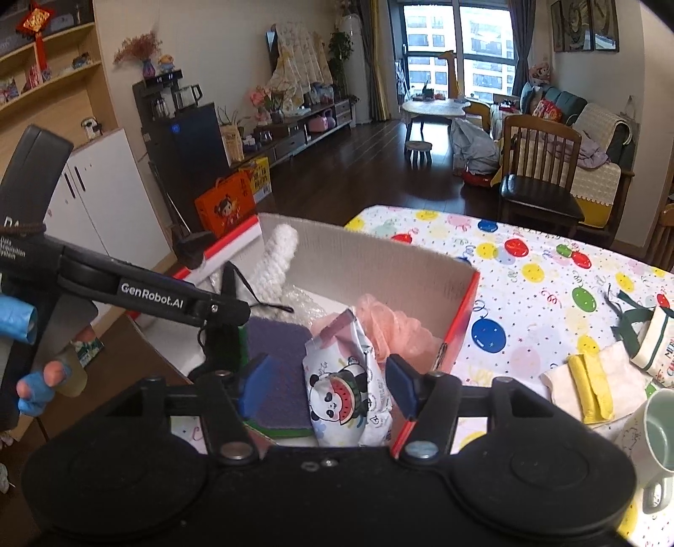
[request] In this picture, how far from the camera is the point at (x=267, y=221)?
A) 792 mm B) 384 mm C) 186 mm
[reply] B)
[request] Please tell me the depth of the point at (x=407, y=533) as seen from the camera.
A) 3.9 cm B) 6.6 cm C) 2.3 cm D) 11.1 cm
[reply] A)
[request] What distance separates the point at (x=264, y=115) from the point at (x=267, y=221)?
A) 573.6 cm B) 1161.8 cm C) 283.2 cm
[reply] C)
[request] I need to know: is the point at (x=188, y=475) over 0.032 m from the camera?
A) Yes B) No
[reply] A)
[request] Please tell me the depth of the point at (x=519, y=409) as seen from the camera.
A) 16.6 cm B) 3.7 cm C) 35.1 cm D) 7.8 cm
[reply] D)
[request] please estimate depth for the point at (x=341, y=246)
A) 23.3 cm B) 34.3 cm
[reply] B)
